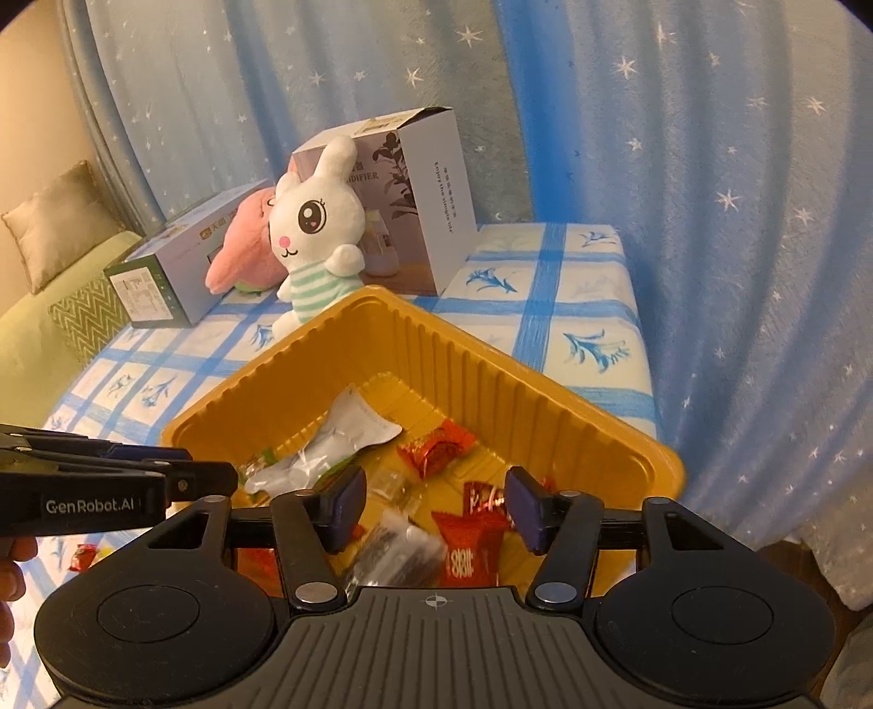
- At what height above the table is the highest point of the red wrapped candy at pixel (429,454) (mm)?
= 22
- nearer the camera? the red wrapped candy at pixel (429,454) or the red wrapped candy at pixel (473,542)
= red wrapped candy at pixel (473,542)
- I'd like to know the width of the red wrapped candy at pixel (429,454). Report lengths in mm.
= 24
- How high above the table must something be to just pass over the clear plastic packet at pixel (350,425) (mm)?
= 28
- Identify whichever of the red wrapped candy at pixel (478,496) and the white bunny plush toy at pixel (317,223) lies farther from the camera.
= white bunny plush toy
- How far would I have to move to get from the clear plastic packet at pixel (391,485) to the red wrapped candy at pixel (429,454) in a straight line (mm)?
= 31
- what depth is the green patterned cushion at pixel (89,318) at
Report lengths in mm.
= 952
